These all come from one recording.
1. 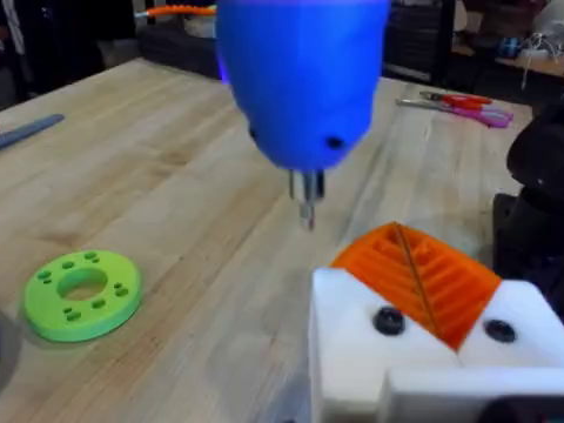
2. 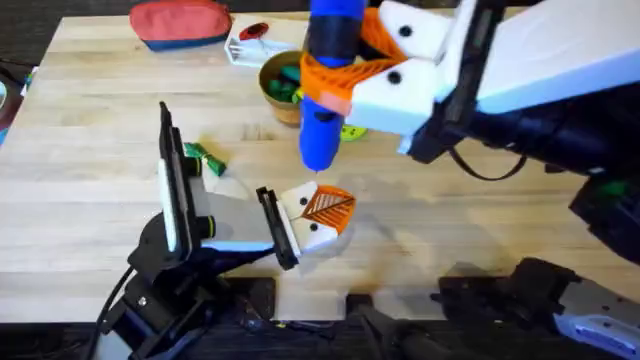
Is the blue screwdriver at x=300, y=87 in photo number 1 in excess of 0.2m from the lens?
no
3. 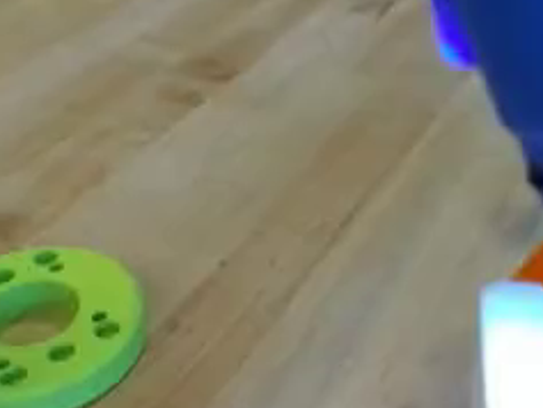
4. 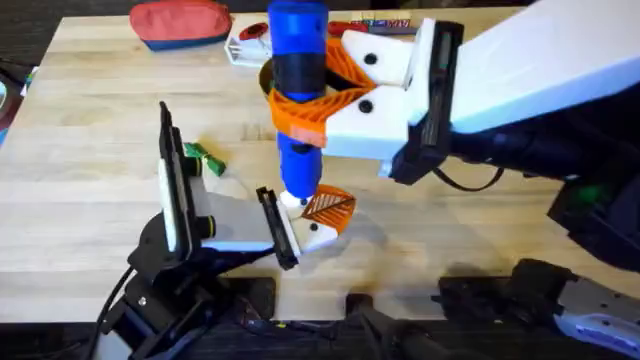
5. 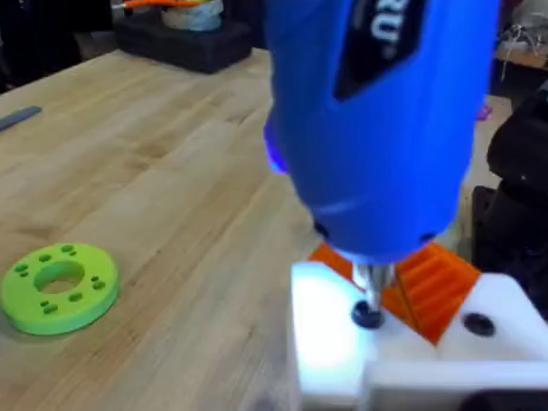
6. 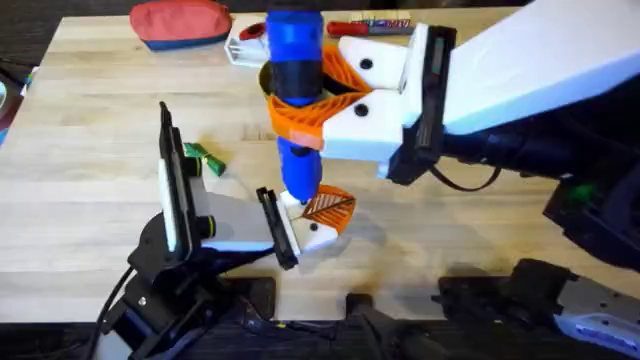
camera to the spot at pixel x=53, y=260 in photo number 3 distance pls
Relative to the camera, the spot at pixel x=53, y=260 in photo number 3 sits at a depth of 0.413m.
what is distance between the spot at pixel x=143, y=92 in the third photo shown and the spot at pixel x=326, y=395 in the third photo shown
The 3D distance between the spot at pixel x=143, y=92 in the third photo shown and the spot at pixel x=326, y=395 in the third photo shown comes to 0.273m.
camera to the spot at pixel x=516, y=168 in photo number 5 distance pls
Looking through the camera, the spot at pixel x=516, y=168 in photo number 5 is about 0.383m away.
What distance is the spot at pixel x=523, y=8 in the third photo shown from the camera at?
Along the camera's viewing axis, the spot at pixel x=523, y=8 in the third photo shown is 0.082m out.
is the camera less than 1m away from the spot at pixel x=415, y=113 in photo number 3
yes
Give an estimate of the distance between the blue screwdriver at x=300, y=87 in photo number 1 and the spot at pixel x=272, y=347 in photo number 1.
A straight line from the blue screwdriver at x=300, y=87 in photo number 1 to the spot at pixel x=272, y=347 in photo number 1 would be 0.271m long.
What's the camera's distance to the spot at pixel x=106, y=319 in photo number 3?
From the lens, the spot at pixel x=106, y=319 in photo number 3 is about 0.374m away.
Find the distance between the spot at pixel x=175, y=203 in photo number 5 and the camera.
The camera is separated from the spot at pixel x=175, y=203 in photo number 5 by 0.474m.
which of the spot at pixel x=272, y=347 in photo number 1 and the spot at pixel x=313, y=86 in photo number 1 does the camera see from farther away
Between the spot at pixel x=272, y=347 in photo number 1 and the spot at pixel x=313, y=86 in photo number 1, the one lying at greater depth is the spot at pixel x=272, y=347 in photo number 1.
